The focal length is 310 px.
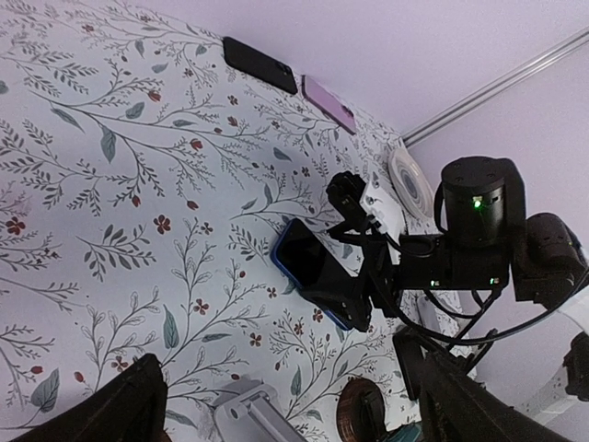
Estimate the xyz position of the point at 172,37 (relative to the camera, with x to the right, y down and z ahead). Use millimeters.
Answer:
(-162, -244, 359)

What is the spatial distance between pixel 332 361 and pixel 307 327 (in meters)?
0.054

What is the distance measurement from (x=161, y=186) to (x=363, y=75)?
1.650ft

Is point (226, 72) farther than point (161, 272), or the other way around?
point (226, 72)

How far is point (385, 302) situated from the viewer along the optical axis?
28.3 centimetres

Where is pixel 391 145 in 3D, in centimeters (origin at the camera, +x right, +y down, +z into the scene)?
(25.4, -18.2, 75.5)

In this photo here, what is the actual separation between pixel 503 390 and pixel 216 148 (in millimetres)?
883

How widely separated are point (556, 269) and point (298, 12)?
1.591ft

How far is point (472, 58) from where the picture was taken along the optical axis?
0.586m

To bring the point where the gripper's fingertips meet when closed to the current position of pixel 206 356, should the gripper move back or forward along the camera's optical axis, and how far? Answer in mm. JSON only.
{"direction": "forward", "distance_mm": 145}

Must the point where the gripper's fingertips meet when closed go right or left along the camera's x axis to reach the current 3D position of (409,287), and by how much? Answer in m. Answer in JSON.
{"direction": "right", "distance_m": 0.116}

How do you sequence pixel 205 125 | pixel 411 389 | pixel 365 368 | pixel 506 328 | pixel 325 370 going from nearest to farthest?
1. pixel 325 370
2. pixel 205 125
3. pixel 365 368
4. pixel 411 389
5. pixel 506 328

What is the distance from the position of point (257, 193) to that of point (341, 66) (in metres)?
0.369

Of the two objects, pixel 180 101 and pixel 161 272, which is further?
pixel 180 101

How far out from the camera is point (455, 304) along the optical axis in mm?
667

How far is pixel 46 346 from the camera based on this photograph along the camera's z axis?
15.5 cm

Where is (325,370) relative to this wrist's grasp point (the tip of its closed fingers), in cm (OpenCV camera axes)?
(3.7, 11.9, 22.5)

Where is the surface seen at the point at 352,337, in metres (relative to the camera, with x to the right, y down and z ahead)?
(0.078, 0.153, 0.372)

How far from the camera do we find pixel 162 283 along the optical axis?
239 mm

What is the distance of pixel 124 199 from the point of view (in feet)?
0.796

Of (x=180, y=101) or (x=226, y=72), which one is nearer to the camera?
(x=180, y=101)

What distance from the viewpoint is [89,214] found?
0.706ft

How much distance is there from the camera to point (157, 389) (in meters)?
0.087

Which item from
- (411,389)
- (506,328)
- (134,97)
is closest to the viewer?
(134,97)

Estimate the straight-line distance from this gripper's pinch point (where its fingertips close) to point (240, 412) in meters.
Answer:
0.159

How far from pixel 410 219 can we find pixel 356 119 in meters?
0.250

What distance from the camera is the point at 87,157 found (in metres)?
0.229
